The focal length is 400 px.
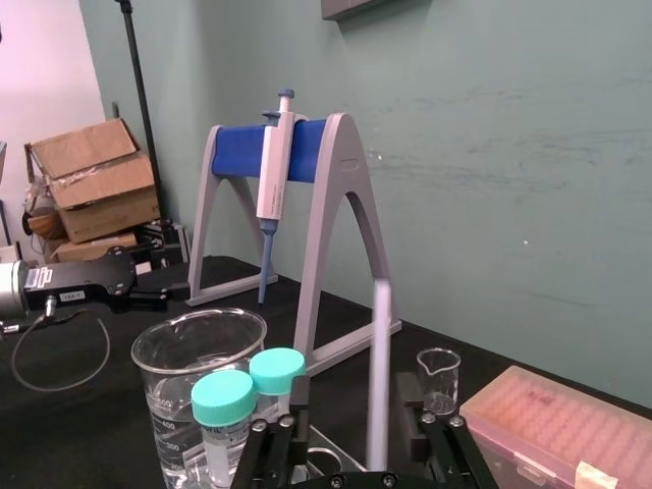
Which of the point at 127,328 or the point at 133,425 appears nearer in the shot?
the point at 133,425

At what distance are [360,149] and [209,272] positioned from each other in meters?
0.49

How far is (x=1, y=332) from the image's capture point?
15.84 inches

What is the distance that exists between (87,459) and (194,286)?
320 mm

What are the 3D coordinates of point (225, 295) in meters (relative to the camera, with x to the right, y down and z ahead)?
(-0.174, 0.075, 0.669)

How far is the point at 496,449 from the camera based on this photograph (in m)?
0.27

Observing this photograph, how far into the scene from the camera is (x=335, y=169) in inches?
15.98

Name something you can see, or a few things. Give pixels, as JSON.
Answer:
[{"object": "stirring rod", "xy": [379, 371]}]

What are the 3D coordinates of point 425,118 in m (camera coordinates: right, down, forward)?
(0.178, -0.248, 0.749)

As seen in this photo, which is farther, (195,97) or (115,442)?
(195,97)

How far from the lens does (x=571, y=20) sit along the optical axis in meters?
0.55

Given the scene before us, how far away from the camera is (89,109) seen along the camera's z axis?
232.1 centimetres

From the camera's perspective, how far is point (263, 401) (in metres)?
0.23

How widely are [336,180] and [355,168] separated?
2.8 centimetres

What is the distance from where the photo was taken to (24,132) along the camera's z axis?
2183 mm

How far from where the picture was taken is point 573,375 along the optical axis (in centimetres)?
66.0

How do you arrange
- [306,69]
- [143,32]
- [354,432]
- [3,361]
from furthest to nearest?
1. [143,32]
2. [306,69]
3. [3,361]
4. [354,432]

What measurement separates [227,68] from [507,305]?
3.377ft
